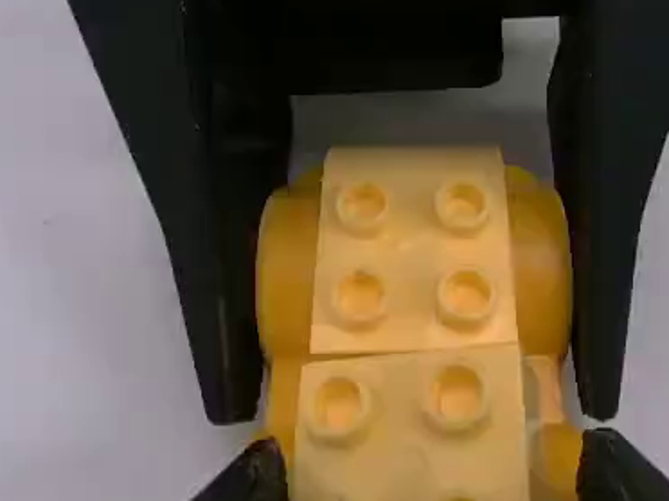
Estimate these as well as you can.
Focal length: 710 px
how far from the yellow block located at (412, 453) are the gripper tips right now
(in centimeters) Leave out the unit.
0.4
